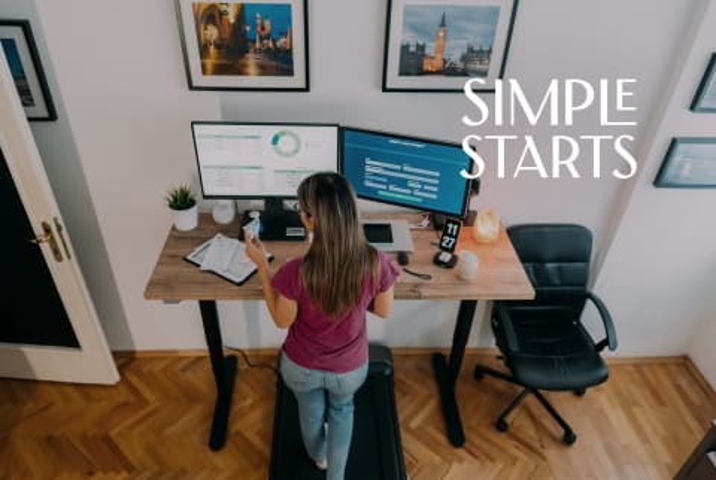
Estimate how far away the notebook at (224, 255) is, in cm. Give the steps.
Opposite edges: (196, 247), (256, 272)
Actual size ~ 26.6 cm
Apparent size = sqrt((256 - 196)**2 + (272 - 247)**2) = 65 px
Focal length ~ 520 px
Distance = focal length * actual size / apparent size = 520 * 26.6 / 65 = 212.8 cm
